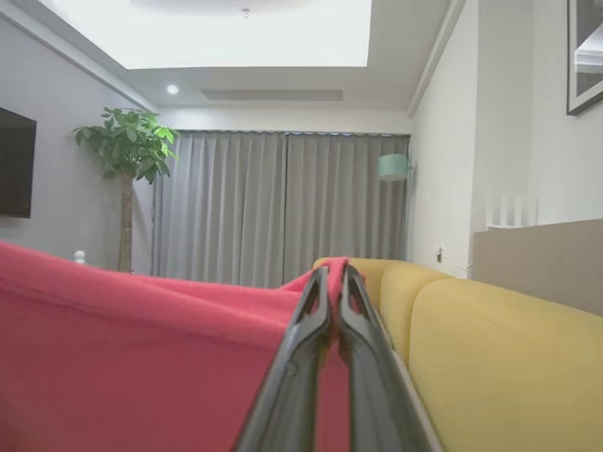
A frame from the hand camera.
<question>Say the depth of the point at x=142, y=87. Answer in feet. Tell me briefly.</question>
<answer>11.4 feet from the camera.</answer>
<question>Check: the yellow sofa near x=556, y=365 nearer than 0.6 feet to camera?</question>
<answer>nope</answer>
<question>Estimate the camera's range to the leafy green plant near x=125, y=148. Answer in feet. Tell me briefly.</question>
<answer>Close to 9.6 feet.</answer>
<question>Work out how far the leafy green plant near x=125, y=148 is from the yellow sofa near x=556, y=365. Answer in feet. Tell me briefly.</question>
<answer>Around 10.8 feet.</answer>
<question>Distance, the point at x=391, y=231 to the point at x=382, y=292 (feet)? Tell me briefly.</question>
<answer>That's roughly 4.1 feet.</answer>
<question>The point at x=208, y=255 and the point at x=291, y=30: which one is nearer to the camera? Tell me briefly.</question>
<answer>I'd say the point at x=291, y=30.</answer>
